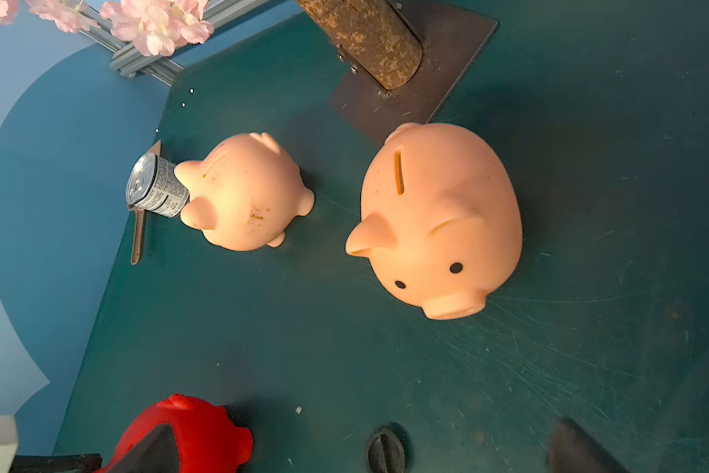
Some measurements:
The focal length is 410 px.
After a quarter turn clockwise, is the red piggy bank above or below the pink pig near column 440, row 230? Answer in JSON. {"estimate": "above"}
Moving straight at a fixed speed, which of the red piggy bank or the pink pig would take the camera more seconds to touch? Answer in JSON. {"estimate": "the red piggy bank"}
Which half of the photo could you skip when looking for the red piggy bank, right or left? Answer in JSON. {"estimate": "right"}
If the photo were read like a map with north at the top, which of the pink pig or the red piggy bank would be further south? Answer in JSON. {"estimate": "the red piggy bank"}
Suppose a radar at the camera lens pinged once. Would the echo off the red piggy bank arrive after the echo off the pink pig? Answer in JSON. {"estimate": "yes"}
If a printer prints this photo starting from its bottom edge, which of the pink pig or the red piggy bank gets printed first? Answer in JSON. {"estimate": "the red piggy bank"}
